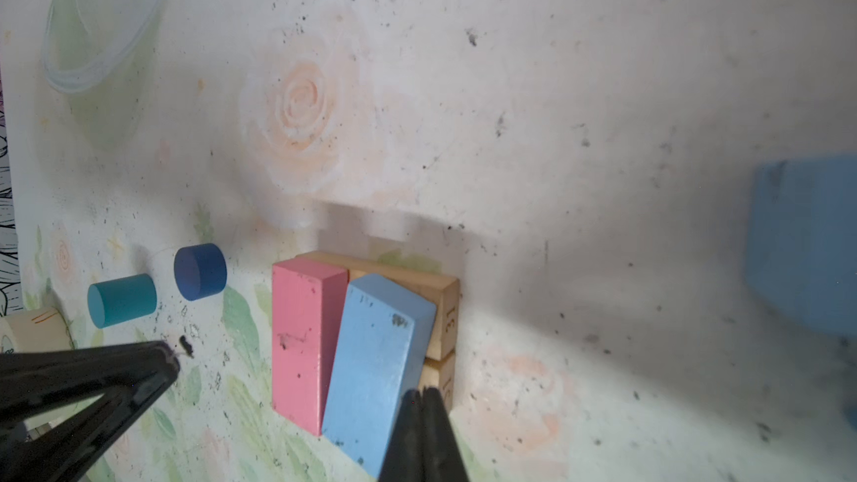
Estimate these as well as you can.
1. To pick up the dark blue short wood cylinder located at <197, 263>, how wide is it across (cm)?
Best guess: 3.1 cm.
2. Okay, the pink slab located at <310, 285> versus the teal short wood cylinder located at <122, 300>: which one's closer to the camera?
The pink slab is nearer.
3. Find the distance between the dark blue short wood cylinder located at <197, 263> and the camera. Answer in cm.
It's about 19.0 cm away.
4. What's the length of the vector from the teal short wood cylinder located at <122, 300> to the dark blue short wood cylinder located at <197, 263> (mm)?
99 mm or so.
